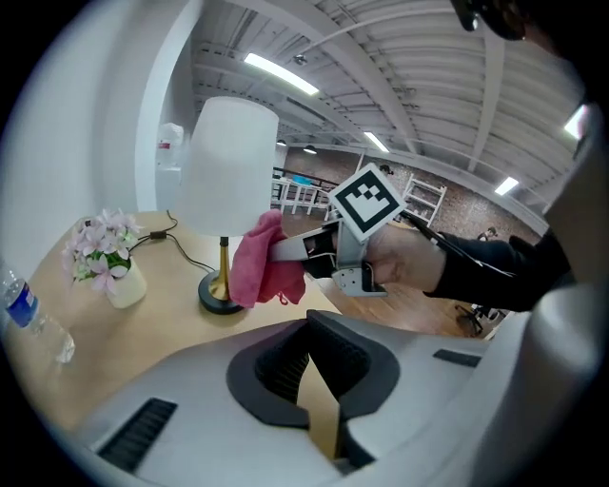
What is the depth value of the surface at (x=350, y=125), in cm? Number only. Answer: 337.2
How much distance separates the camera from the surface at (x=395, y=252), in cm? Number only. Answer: 14.8
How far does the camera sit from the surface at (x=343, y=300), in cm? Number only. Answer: 150.0
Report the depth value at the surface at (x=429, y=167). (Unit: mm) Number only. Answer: 2894
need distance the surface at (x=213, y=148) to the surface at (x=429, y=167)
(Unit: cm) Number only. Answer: 480.8
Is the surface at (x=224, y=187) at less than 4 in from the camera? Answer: No
